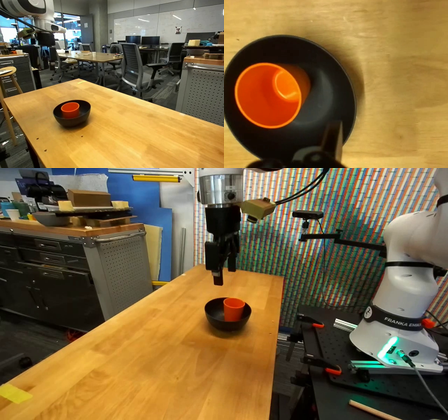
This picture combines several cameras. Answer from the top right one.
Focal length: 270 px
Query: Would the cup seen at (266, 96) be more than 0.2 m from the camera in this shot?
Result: Yes
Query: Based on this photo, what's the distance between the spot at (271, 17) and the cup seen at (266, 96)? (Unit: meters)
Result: 0.113 m
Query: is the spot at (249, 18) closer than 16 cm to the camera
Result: No
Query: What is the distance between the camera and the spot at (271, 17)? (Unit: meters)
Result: 0.406 m
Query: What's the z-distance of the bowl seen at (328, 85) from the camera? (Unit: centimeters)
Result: 40.9 cm
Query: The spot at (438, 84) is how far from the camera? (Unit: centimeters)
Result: 38.1 cm
